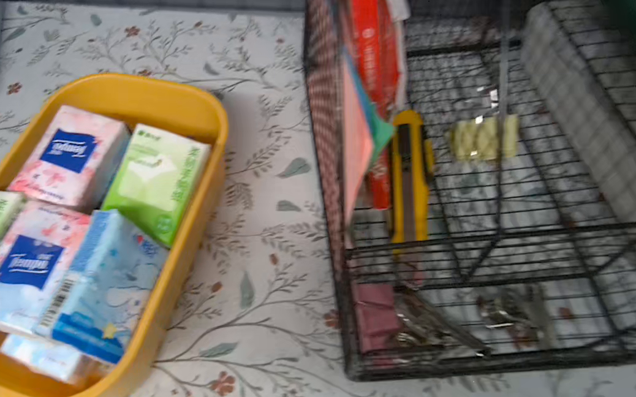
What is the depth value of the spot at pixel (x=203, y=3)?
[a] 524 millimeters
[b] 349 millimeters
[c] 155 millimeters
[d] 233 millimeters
[a] 524 millimeters
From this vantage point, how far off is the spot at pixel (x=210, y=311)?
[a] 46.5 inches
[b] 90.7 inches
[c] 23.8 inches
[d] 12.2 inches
[d] 12.2 inches
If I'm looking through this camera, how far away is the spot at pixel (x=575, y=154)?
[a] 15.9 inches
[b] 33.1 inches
[a] 15.9 inches
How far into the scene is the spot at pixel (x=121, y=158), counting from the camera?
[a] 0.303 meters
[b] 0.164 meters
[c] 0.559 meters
[a] 0.303 meters
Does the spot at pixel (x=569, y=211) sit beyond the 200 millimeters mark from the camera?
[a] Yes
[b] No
[a] Yes
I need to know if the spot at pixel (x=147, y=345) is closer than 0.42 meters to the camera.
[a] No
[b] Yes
[b] Yes
